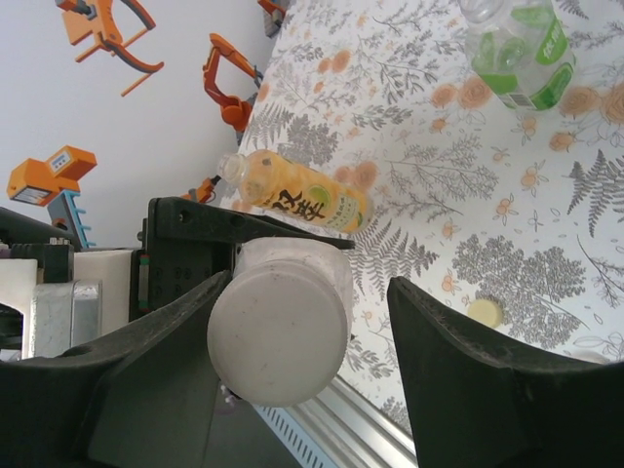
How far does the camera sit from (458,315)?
0.330 ft

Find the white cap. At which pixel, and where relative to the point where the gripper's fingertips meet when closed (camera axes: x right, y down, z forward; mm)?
(280, 336), offset (-7, 9, -47)

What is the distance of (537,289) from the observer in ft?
1.138

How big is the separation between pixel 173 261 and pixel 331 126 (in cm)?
44.3

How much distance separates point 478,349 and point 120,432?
68 mm

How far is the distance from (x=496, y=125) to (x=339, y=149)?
9.14 inches

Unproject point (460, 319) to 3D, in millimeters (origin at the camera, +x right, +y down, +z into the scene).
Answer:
(38, 22, 98)

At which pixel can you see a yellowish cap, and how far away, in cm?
[485, 313], 36.9 cm

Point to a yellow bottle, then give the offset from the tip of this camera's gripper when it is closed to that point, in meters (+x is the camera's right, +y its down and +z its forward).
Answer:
(297, 200), offset (-0.016, -0.054, 0.271)

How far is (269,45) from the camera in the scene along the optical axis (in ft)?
2.804

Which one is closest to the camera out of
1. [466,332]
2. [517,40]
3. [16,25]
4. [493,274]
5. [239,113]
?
[466,332]

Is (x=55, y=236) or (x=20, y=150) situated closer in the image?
(x=55, y=236)

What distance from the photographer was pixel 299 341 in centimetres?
10.2

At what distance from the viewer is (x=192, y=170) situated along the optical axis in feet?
2.704

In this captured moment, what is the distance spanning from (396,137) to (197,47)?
0.492 meters

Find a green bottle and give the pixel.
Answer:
(516, 49)

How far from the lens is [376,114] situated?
21.20 inches

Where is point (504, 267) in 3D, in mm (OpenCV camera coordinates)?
(186, 34, 372)

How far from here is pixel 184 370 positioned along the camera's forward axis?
0.315ft

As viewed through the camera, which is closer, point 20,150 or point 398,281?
point 398,281

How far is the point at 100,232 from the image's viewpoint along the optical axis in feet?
2.433
